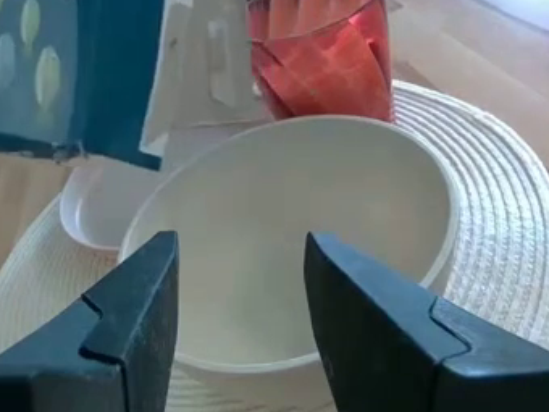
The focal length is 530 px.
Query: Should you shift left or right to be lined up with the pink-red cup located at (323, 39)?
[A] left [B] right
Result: [B] right
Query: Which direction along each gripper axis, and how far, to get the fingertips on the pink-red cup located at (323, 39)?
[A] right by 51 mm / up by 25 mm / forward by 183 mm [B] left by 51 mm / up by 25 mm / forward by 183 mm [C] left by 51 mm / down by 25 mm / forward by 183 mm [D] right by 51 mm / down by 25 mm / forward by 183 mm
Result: [A] right by 51 mm / up by 25 mm / forward by 183 mm
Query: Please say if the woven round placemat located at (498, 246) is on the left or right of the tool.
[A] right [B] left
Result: [A] right
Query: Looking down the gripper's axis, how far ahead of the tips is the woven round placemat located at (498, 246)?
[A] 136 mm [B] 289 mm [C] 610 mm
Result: [A] 136 mm
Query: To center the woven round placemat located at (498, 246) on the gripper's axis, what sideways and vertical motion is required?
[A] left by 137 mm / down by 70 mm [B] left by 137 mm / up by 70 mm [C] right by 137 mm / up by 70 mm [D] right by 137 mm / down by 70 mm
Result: [D] right by 137 mm / down by 70 mm
